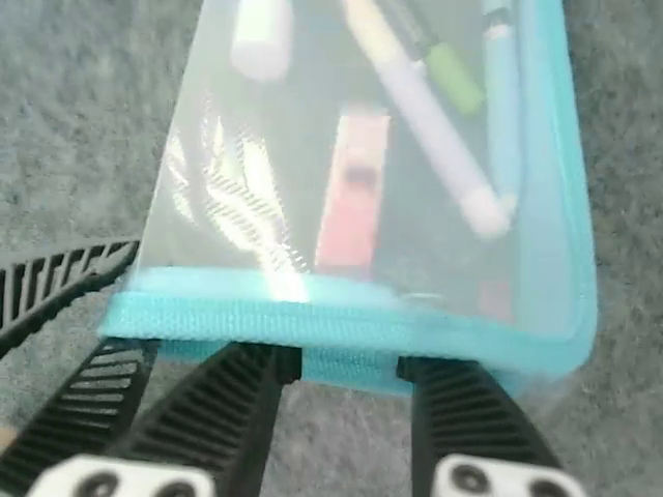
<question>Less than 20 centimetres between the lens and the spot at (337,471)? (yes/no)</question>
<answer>No.</answer>
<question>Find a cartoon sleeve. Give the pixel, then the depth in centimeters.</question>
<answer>No cartoon sleeve in view.</answer>
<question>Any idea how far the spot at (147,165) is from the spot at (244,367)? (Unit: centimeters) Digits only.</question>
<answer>14.1</answer>
